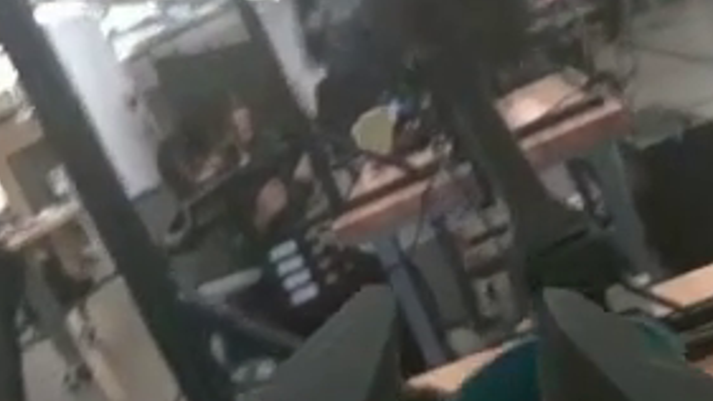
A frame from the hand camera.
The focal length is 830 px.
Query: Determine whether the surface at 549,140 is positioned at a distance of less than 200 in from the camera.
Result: yes
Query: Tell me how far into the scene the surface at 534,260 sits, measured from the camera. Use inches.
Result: about 28.6 in
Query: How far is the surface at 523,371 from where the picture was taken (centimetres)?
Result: about 30.6 cm
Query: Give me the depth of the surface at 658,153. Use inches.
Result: about 102.3 in
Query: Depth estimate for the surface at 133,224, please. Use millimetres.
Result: about 778 mm
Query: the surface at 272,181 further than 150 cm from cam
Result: yes
